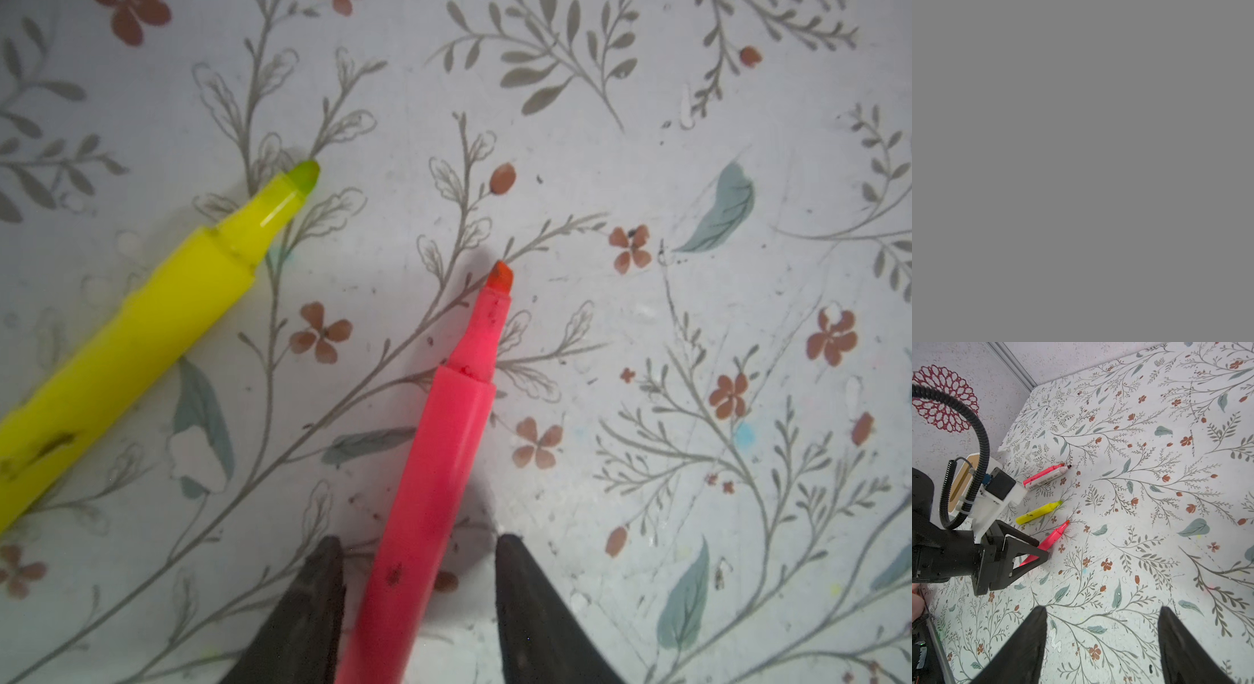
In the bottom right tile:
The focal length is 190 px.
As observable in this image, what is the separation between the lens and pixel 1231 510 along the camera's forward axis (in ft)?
0.64

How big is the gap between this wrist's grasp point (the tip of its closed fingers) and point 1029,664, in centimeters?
3.4

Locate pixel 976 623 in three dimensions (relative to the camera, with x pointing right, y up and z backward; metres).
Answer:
(-0.197, -0.193, -0.387)

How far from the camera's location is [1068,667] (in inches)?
9.63

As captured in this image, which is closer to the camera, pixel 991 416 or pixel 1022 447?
pixel 1022 447

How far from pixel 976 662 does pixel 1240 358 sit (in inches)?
24.24

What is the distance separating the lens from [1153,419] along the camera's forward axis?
0.31 meters

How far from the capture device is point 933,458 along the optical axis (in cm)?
63.6

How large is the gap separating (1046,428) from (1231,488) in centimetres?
46.6

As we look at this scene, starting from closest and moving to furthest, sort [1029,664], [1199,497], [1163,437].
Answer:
[1029,664], [1199,497], [1163,437]

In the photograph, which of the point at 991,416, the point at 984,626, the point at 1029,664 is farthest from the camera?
the point at 991,416

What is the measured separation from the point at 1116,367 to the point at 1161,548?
42.8cm

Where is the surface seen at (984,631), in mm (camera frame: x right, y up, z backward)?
(-173, -197, -365)

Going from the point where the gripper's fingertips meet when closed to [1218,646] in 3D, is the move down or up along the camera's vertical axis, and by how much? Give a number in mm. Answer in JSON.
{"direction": "down", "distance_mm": 66}

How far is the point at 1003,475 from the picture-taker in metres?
0.26

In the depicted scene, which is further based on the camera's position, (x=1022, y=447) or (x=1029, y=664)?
(x=1022, y=447)

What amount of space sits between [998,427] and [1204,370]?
0.68m

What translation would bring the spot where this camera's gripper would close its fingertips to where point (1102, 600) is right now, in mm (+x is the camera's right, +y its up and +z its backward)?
(17, -57, -156)

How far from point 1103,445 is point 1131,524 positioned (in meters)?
0.17

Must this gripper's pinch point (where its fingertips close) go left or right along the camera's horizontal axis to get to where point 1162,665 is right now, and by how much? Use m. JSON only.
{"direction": "right", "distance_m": 0.027}

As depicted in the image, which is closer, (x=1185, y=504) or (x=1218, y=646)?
(x=1218, y=646)

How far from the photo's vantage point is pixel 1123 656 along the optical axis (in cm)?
21.1

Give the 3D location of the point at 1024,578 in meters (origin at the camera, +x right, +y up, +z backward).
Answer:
(-0.102, -0.108, -0.356)

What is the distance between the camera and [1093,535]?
297 mm

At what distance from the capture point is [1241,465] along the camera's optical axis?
20.5 cm

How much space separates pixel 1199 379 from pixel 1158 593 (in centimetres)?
31.3

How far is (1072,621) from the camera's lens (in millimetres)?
265
